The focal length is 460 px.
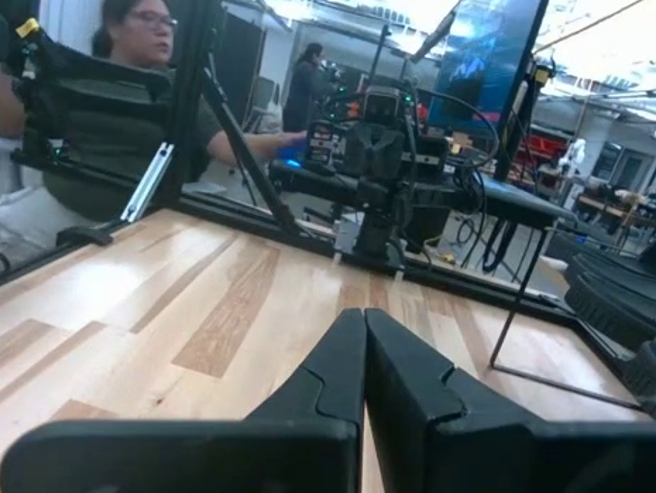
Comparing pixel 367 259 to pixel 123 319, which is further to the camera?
pixel 367 259

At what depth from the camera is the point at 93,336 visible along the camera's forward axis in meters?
0.41

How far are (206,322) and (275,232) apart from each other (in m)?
0.34

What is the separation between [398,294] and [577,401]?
0.28 meters

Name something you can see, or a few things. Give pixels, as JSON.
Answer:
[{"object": "person", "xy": [143, 43]}]

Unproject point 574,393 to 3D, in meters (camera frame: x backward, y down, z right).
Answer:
(-0.572, 0.183, 0.307)

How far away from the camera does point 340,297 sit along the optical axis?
2.124 ft

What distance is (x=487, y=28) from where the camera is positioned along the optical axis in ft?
3.79

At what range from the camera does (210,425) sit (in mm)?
36

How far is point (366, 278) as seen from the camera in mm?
743

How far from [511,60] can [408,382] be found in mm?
1096

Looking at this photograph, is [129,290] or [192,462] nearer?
[192,462]

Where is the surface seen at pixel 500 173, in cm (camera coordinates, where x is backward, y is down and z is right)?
(-142.7, -22.7, 53.2)

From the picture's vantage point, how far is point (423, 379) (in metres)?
0.07

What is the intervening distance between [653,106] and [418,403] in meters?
5.26

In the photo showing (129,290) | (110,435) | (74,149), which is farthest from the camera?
(74,149)

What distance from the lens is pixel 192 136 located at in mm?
768

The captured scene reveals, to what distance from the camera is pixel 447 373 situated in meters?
0.07
